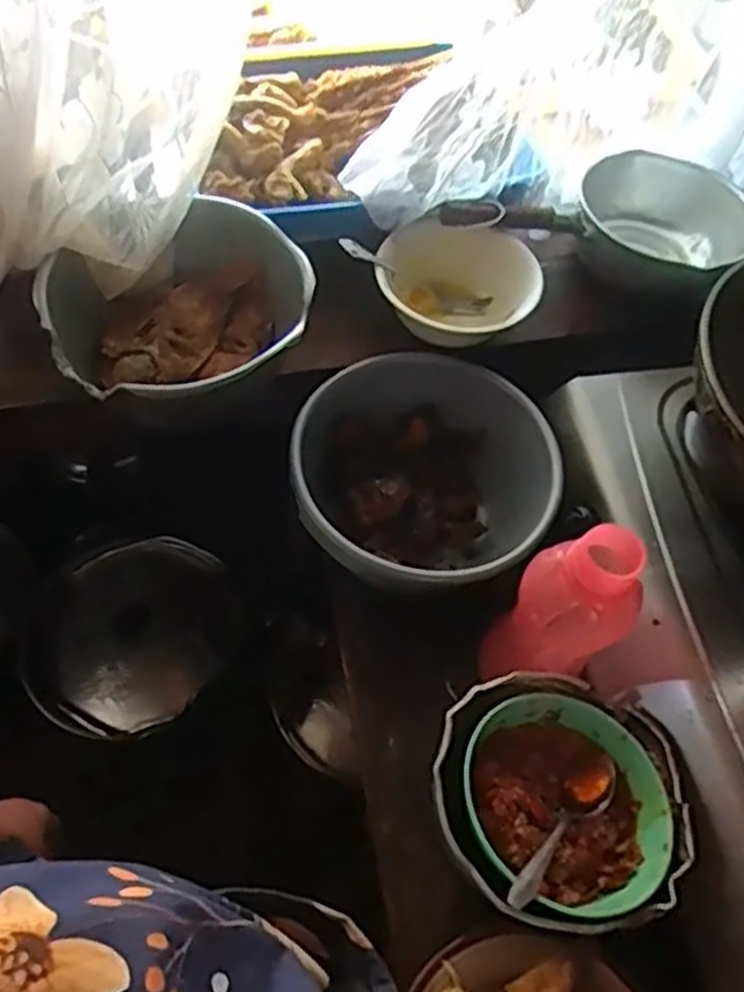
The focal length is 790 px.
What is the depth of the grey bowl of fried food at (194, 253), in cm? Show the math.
Endpoints: (53, 358), (309, 258)
Actual span ≈ 24.8 cm
Span in the image = √((309 - 53)² + (358 - 258)²) = 275 px
Depth = focal length · actual span / span in the image = 790 · 24.8 / 275 = 71.2 cm
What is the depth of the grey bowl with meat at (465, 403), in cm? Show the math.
Endpoints: (290, 474), (563, 474)
Actual span ≈ 26.3 cm
Span in the image = 563 - 290 = 273 px
Depth = focal length · actual span / span in the image = 790 · 26.3 / 273 = 76.1 cm
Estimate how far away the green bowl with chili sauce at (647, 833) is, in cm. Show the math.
Endpoints: (565, 693), (565, 915)
Actual span ≈ 16.6 cm
Span in the image = 915 - 693 = 222 px
Depth = focal length · actual span / span in the image = 790 · 16.6 / 222 = 59.1 cm
